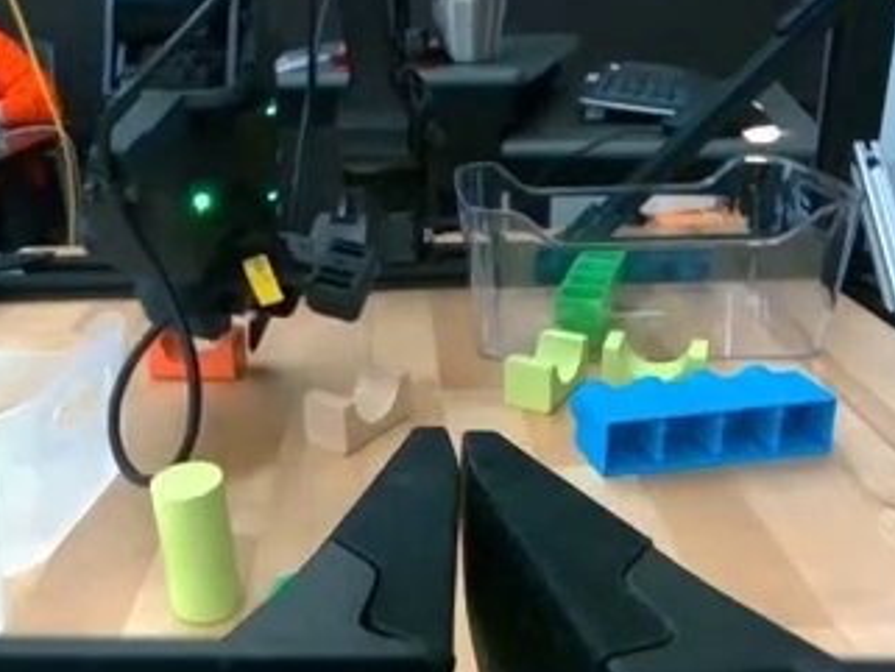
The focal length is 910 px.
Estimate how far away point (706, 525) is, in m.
0.421
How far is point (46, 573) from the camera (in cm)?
41.1
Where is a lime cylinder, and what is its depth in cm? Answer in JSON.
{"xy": [190, 506], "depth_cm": 35.3}
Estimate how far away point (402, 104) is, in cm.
69.4
